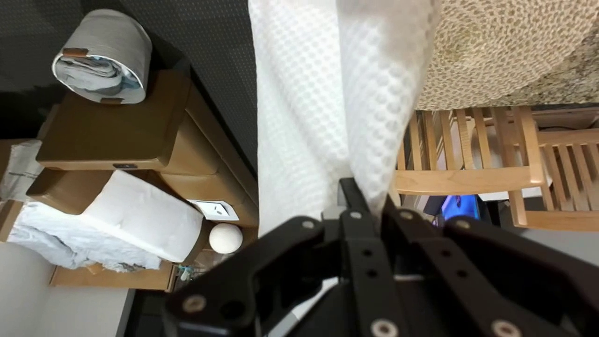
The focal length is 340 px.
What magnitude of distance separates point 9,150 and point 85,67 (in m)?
1.116

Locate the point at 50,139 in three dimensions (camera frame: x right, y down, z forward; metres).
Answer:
(-1.339, -0.158, 1.833)

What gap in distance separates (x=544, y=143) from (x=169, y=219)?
8.036 feet

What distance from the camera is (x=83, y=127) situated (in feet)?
6.038

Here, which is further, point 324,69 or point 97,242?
point 97,242

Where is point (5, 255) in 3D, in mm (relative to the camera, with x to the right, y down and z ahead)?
(-2801, 814, 3249)

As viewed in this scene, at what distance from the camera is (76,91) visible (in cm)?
177.5

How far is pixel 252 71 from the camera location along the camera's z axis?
1.981 meters

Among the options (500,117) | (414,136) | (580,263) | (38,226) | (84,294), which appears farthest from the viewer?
(84,294)

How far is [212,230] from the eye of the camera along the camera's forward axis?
319.6 centimetres

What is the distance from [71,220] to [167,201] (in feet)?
2.532

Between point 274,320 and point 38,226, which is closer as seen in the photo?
point 274,320

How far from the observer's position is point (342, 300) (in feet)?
0.286

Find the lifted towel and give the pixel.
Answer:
(311, 113)

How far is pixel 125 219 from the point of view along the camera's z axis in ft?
7.436

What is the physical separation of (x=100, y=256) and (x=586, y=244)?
3.980 m

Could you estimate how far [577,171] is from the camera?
1196 mm

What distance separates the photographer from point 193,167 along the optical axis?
2233 mm
